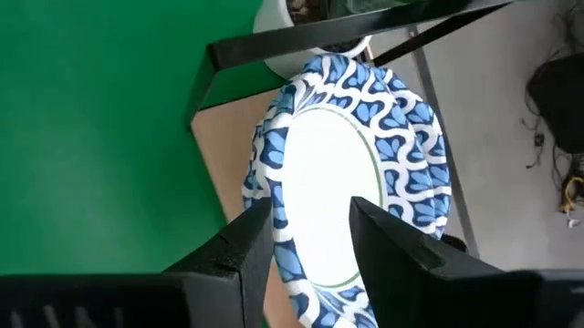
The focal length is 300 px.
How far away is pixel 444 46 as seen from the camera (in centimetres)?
159.5

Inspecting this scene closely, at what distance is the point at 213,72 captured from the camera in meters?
0.099

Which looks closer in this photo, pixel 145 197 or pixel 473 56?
pixel 145 197

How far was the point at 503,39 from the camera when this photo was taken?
1.796 m

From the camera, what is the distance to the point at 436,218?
0.719ft

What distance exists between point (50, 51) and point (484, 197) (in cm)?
200.3

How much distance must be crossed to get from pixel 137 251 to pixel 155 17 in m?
0.203

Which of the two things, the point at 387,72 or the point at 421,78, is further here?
the point at 421,78

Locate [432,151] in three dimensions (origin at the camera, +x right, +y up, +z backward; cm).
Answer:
(10.6, 1.2, -22.3)

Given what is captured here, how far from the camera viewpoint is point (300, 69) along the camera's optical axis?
26.4 cm

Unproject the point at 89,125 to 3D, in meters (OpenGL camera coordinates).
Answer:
(-0.163, 0.034, -0.239)

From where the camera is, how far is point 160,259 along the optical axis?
0.257 m

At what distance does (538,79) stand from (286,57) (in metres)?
2.330

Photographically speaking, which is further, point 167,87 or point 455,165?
point 455,165

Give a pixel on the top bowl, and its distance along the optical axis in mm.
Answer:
(329, 197), 208 mm

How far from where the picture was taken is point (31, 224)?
22.3 cm

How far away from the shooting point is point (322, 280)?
0.641ft

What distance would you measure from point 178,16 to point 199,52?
35 mm
